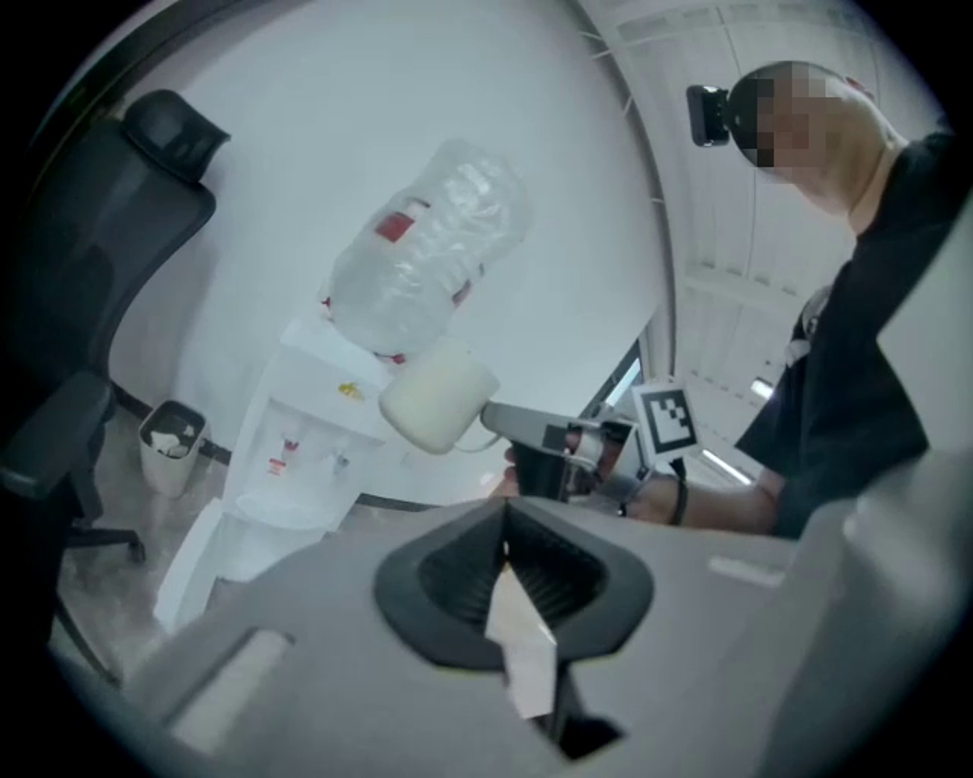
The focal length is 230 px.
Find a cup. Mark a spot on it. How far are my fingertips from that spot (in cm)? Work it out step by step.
Where the fingertips would meet: pixel (509, 492), depth ≈ 11.0 cm
Cup: pixel (437, 395), depth ≈ 18.9 cm
Forward = object depth − fingertip depth = 18.9 − 11.0 = 7.9 cm
Right of the fingertips ≈ -5.5 cm
Down from the fingertips ≈ -4.6 cm
Total distance = √(forward² + right² + down²) = √(7.9² + (-5.5)² + (-4.6)²) = 10.7 cm
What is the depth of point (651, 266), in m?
1.526
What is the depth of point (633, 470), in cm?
15.7
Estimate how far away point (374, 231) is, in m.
0.344
